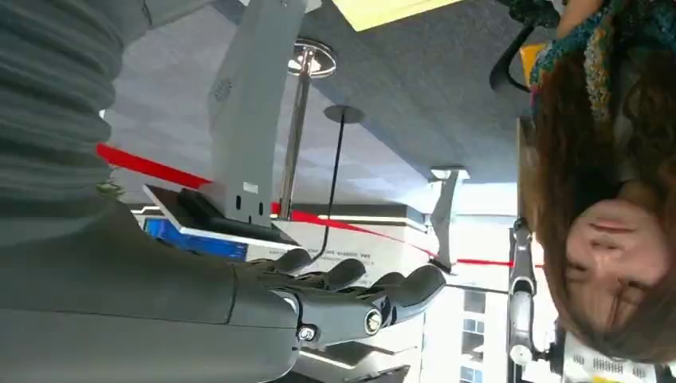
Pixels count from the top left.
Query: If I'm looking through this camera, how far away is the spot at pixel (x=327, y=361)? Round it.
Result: 5.1 metres or so.
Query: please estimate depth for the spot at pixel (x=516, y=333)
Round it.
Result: Roughly 1.5 metres from the viewpoint.
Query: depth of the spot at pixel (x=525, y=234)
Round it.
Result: 1.7 metres or so.
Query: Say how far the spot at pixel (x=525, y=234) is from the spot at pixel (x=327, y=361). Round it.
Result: Roughly 4.3 metres in a straight line.
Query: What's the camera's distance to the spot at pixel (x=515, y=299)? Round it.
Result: Estimated at 1.6 metres.
